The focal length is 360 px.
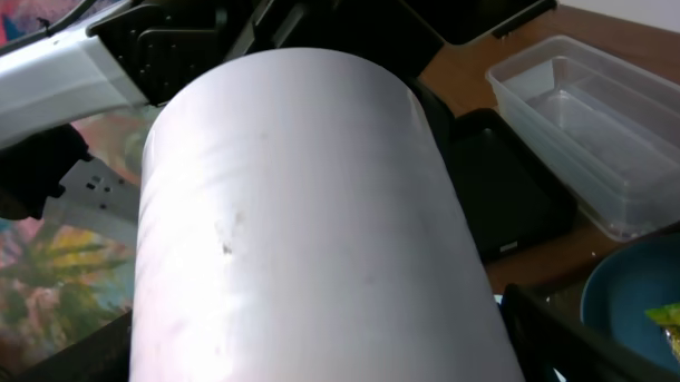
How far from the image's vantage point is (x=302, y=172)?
0.242 feet

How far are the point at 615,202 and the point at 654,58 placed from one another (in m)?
0.37

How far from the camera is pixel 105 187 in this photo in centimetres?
36.1

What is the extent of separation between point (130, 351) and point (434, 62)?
3.010 ft

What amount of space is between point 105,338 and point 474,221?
51.3cm

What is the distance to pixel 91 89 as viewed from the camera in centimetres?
23.8

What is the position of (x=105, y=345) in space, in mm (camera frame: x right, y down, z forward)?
(-43, 28, 65)

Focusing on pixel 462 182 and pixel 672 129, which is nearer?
pixel 672 129

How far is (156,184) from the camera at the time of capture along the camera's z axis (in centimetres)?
7.9

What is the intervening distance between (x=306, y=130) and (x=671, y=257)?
0.44 m

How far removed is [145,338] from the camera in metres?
0.06

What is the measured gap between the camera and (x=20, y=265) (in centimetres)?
109.3

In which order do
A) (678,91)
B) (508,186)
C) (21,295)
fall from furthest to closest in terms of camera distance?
(21,295) → (508,186) → (678,91)

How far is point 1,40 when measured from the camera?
74.0 cm

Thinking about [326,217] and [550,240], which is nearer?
[326,217]

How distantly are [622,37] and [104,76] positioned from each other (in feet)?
2.68

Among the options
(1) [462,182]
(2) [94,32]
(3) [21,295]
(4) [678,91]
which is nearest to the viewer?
(2) [94,32]

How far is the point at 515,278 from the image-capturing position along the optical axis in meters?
0.44

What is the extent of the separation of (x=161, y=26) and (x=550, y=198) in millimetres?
493

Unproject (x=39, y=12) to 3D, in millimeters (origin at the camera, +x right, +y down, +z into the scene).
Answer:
(-631, -375, 741)

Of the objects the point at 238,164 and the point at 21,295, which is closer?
the point at 238,164

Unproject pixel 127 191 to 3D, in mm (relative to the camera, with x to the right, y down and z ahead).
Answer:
(-223, 0, 375)

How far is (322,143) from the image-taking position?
0.08m
